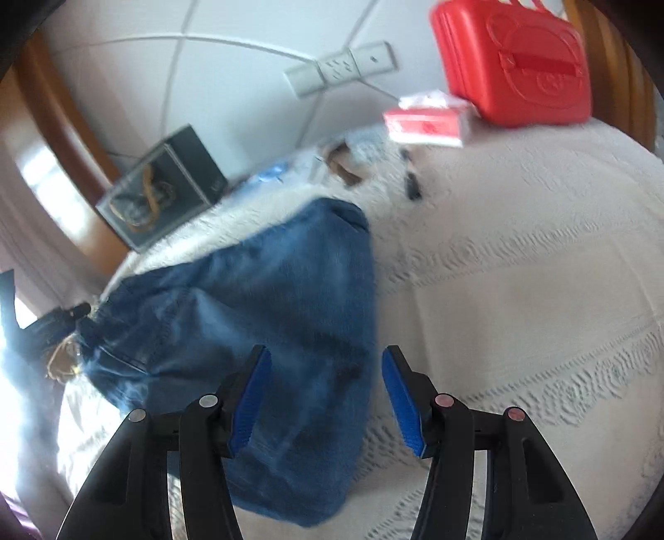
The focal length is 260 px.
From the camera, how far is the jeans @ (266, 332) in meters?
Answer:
0.198
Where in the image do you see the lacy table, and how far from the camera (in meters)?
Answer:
(519, 291), 0.152 meters
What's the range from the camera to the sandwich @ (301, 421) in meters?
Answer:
Not found
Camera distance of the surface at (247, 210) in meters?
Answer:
0.384
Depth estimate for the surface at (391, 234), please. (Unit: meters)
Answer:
0.236
